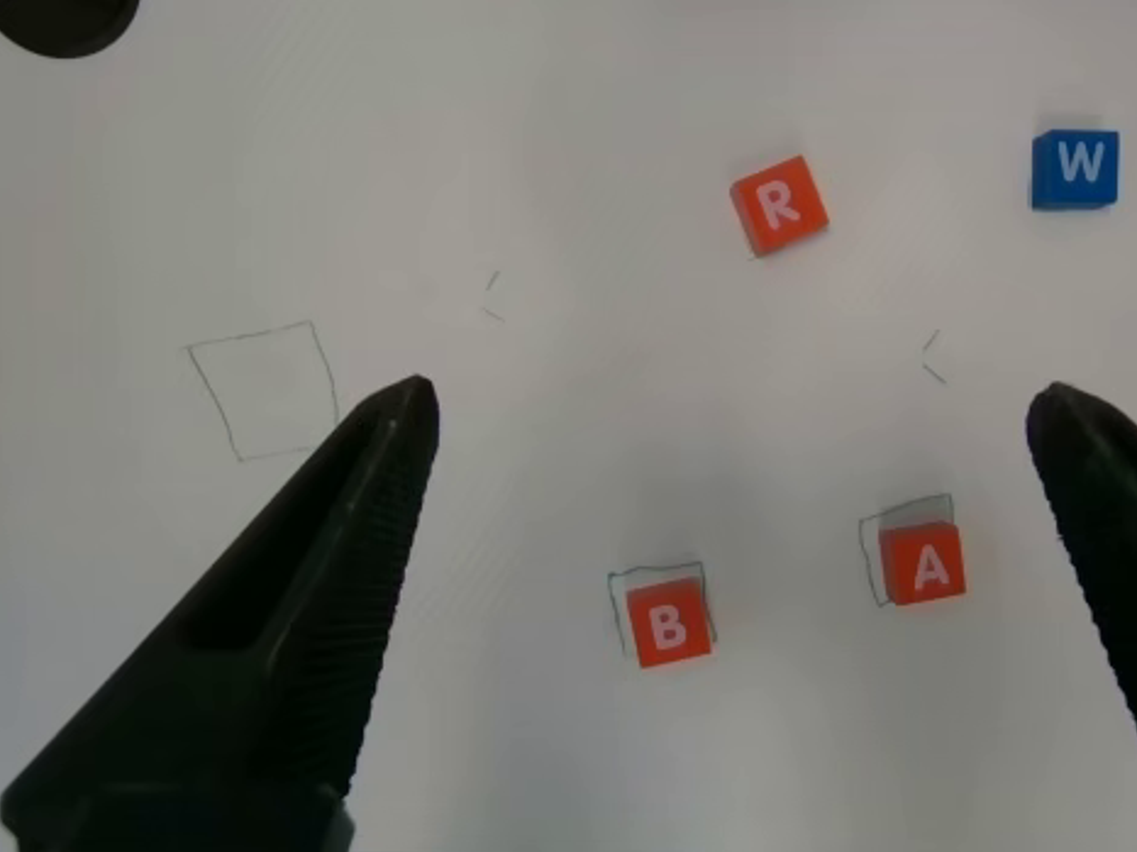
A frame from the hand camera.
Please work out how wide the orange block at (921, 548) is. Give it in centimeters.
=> Roughly 3.3 cm
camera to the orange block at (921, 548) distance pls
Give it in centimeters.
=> Roughly 32.6 cm
